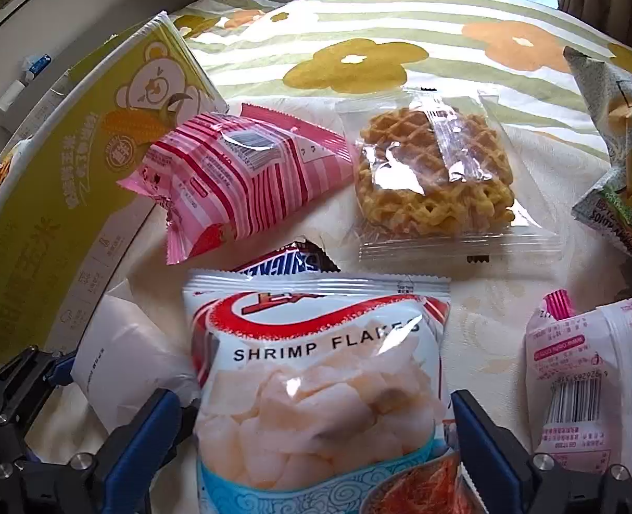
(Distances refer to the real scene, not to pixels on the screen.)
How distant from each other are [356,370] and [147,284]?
17.9 centimetres

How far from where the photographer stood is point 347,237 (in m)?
0.164

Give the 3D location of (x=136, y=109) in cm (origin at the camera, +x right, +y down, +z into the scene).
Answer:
(-13.0, -11.5, 19.2)

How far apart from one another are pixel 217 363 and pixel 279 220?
108 millimetres

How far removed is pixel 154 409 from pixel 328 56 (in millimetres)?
749

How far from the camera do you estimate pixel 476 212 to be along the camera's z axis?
0.130 metres

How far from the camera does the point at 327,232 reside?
0.170 metres

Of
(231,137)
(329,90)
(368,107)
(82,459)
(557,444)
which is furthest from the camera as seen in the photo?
(329,90)

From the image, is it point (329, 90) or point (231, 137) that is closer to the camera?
point (231, 137)

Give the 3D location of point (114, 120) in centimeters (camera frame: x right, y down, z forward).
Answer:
(-14.0, -10.3, 17.9)

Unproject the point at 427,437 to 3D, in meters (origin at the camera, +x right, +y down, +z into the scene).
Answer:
(0.029, 0.045, 0.068)

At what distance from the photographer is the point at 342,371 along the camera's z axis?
73 millimetres

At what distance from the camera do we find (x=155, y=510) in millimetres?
120

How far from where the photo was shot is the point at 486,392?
0.354 feet

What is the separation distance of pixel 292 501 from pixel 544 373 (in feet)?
0.322

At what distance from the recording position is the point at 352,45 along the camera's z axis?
2.065 feet

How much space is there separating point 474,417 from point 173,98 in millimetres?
278

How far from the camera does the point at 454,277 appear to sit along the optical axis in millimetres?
136

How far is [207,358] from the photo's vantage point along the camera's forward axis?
86mm

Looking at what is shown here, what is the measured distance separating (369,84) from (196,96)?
0.405m

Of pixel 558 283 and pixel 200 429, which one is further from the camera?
pixel 558 283

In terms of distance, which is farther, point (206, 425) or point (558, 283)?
point (558, 283)

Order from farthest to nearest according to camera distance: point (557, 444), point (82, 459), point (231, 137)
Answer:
1. point (231, 137)
2. point (557, 444)
3. point (82, 459)
